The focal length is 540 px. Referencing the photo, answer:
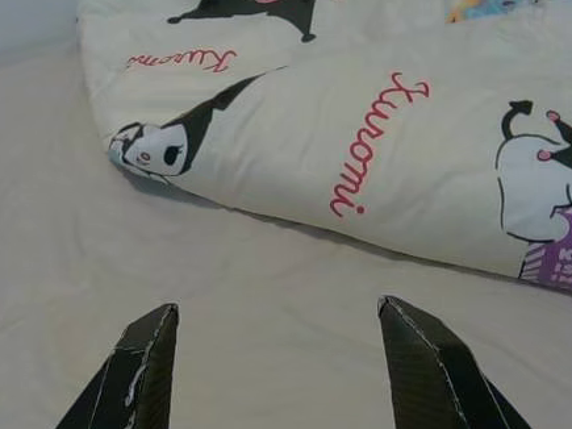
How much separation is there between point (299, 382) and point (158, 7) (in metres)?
0.561

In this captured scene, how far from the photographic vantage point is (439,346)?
88mm

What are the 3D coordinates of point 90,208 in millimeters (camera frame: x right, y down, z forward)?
(-208, -6, 558)

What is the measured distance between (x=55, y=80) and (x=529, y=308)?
2.154ft

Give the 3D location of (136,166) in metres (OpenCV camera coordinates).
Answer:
(-0.151, -0.048, 0.534)

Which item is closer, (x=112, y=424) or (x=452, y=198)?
(x=112, y=424)

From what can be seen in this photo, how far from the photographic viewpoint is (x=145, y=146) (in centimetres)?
51.4

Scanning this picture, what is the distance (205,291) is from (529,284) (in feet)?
0.877

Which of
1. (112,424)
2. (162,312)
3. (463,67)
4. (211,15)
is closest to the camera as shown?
(112,424)

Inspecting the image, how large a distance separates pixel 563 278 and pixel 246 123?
0.931 ft

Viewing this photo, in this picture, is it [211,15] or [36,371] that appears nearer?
[36,371]

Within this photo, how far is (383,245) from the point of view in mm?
473

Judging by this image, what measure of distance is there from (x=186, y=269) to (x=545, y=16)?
0.423 meters

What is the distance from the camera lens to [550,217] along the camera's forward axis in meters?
0.406

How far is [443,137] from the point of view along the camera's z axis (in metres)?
0.445

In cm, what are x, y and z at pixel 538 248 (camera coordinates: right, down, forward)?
(18.6, 2.5, 41.4)

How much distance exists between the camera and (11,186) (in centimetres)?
59.5

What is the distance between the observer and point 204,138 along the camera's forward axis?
495 mm

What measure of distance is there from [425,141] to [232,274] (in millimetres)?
200

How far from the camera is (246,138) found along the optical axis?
19.14 inches

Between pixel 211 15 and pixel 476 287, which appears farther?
pixel 211 15

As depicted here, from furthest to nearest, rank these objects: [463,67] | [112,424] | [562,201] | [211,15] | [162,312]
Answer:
[211,15] > [463,67] > [562,201] > [162,312] > [112,424]

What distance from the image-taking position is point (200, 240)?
51.7cm
